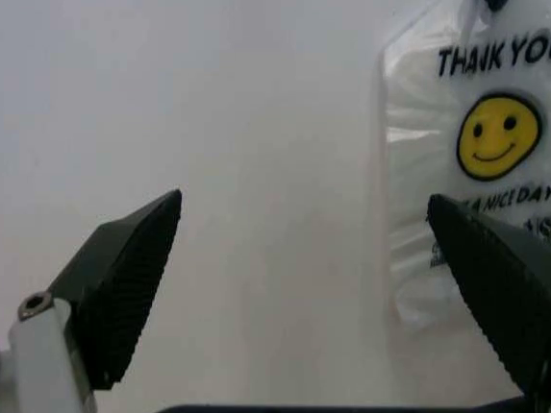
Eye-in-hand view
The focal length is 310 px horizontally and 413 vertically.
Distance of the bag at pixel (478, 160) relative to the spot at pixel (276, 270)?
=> About 300 millimeters.
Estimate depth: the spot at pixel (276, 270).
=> Depth: 457 millimeters.
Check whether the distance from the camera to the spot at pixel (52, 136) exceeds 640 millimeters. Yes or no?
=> No
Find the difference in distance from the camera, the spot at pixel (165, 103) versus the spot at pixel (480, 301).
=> My estimate is 306 millimeters.
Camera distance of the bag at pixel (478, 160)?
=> Roughly 414 millimeters from the viewpoint.
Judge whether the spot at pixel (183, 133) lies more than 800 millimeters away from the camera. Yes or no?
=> No
